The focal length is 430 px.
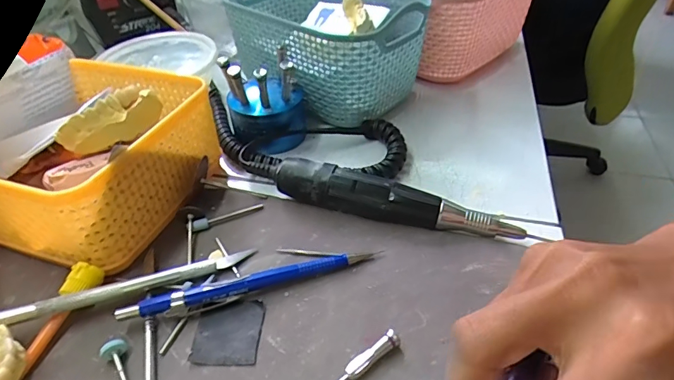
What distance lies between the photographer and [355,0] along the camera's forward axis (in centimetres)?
38.8

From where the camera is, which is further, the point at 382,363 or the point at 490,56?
the point at 490,56

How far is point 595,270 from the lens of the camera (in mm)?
152

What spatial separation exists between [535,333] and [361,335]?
9.1 cm

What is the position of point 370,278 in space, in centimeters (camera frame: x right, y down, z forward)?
(1.9, 5.0, 24.3)

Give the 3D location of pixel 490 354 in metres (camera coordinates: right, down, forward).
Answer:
(0.053, 0.057, 0.149)

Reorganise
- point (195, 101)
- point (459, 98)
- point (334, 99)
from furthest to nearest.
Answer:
point (459, 98)
point (334, 99)
point (195, 101)

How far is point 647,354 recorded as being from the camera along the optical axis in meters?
0.132

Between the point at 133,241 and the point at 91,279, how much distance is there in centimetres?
2.9

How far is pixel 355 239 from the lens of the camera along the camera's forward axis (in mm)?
267

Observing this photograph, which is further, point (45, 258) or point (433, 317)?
point (45, 258)

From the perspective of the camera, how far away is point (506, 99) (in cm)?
46.5

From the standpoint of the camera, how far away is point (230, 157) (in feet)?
1.085

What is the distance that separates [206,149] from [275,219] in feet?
0.241

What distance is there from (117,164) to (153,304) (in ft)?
0.247

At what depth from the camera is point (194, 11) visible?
0.473m

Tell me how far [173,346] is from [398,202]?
5.74 inches

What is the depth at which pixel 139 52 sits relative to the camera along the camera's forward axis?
0.399 meters

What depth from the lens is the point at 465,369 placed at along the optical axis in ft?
0.501

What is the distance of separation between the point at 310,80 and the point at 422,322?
0.206m

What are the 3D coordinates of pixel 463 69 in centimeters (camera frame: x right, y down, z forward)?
(11.8, -11.2, 40.4)

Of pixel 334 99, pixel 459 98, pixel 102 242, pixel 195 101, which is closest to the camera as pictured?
pixel 102 242

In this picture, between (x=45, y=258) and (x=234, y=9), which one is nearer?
(x=45, y=258)
